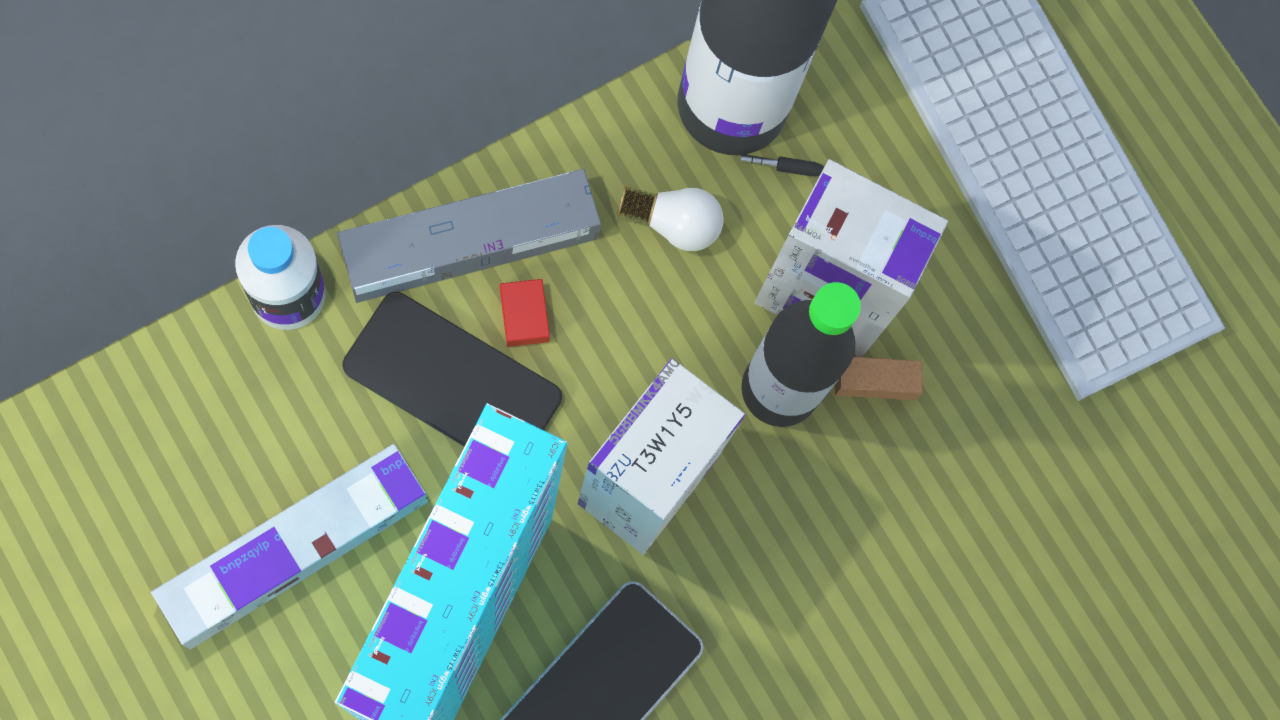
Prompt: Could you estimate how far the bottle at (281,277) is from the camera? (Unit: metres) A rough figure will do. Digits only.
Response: 1.3

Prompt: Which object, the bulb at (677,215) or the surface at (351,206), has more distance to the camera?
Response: surface at (351,206)

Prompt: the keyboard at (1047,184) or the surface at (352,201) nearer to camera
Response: keyboard at (1047,184)

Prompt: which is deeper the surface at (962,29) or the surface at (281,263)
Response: surface at (962,29)

